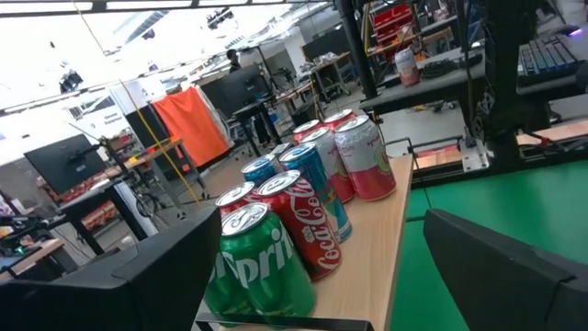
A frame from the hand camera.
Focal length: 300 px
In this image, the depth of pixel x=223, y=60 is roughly 5.14 m.
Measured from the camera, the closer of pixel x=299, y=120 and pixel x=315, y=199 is pixel x=315, y=199.
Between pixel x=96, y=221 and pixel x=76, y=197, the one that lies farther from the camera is pixel x=96, y=221.
